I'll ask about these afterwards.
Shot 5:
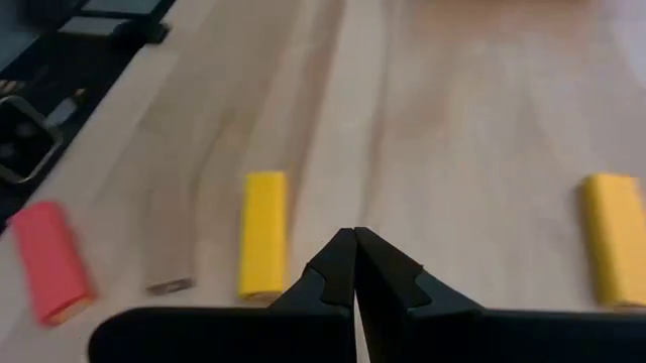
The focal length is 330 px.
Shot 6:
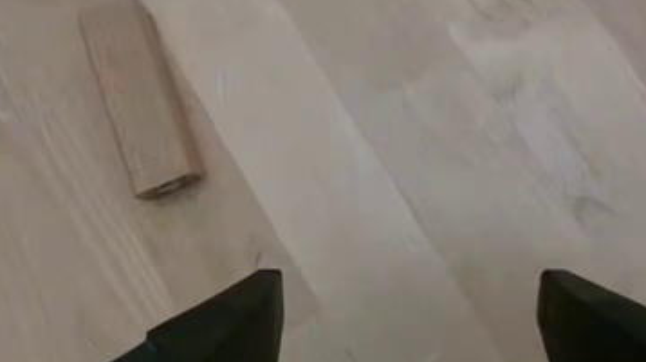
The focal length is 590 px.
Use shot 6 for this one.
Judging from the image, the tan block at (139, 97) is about 0.08 meters long.
